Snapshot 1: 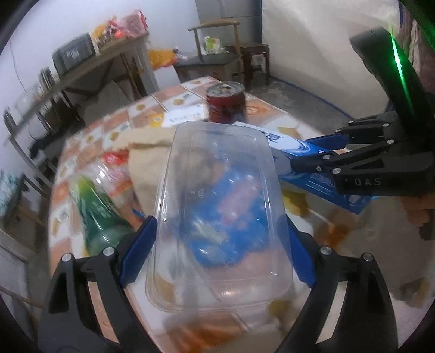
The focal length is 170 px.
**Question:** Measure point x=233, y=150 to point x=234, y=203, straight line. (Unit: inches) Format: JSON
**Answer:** {"value_in": 1.7}

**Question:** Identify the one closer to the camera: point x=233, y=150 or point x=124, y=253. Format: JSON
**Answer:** {"value": "point x=124, y=253"}

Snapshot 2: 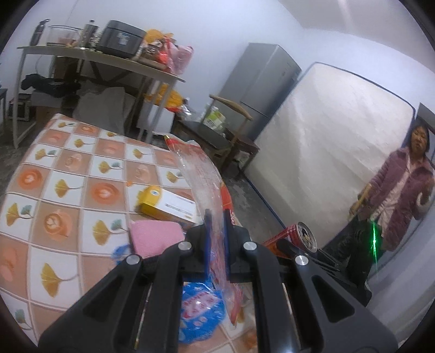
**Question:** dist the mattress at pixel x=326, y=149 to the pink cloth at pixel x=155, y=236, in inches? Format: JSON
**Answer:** {"value_in": 63.0}

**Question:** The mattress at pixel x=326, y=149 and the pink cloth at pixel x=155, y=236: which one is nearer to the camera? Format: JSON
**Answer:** {"value": "pink cloth"}

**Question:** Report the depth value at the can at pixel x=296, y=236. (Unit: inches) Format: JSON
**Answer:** {"value_in": 8.1}

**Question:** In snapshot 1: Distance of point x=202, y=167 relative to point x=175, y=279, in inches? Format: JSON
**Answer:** {"value_in": 3.2}

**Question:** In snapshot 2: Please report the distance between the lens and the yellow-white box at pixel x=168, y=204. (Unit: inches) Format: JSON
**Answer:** {"value_in": 13.3}

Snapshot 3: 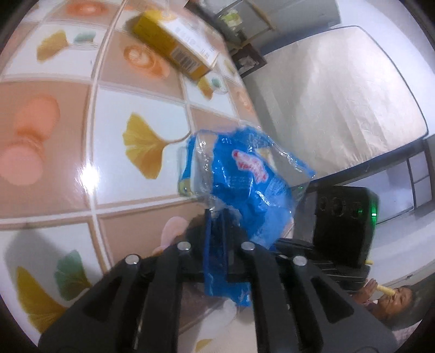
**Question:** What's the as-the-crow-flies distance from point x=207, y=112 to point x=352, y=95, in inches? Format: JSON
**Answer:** {"value_in": 63.0}

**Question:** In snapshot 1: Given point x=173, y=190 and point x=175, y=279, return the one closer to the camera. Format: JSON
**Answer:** {"value": "point x=175, y=279"}

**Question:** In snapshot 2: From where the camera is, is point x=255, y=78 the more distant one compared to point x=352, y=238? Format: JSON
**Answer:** {"value": true}

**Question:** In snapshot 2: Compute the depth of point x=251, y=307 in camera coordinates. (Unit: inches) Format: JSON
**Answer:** {"value_in": 9.5}

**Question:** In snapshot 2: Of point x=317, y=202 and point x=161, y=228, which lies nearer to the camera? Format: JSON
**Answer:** {"value": "point x=161, y=228"}

